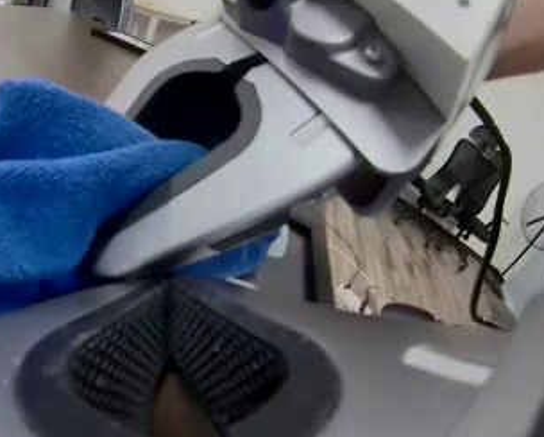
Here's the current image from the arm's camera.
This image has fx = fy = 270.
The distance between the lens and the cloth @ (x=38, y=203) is 6.6 centimeters.
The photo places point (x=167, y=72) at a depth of 10.3 centimeters.
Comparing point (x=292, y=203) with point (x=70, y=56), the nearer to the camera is point (x=292, y=203).
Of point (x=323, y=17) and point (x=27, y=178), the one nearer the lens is point (x=27, y=178).
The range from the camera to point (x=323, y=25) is 9.3 centimeters.
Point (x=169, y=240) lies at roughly 9.7 centimeters from the camera.
